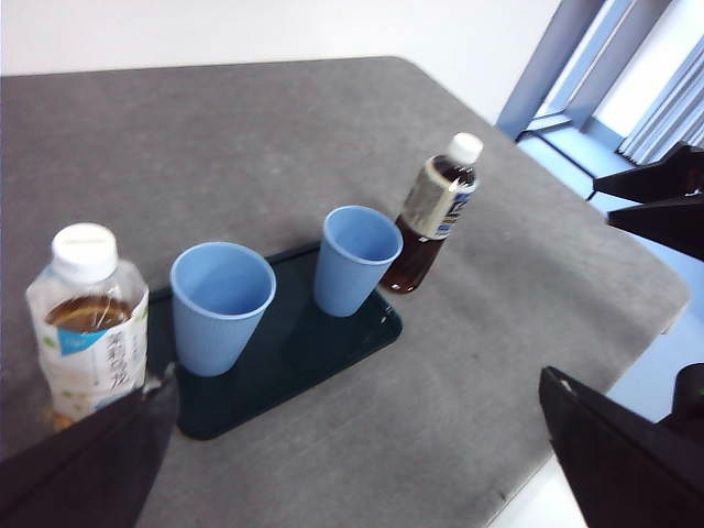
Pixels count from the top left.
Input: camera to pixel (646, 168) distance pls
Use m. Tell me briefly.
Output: Along the camera's viewing axis, pixel (646, 168) is 0.37 metres out.
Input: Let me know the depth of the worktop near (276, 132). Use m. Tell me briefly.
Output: The camera is separated from the worktop near (276, 132) by 0.81 metres.
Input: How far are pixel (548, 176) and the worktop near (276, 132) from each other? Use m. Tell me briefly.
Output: The estimated distance from the worktop near (276, 132) to pixel (548, 176) is 0.56 metres.
